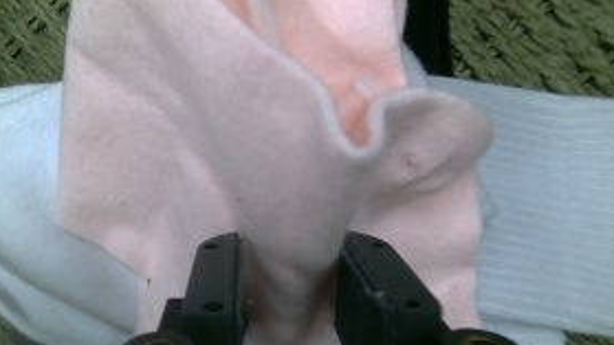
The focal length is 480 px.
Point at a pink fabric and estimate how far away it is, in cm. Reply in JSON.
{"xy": [174, 159], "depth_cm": 10.0}
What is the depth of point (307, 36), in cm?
9.1
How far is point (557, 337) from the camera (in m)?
0.139
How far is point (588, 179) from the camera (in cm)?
13.8
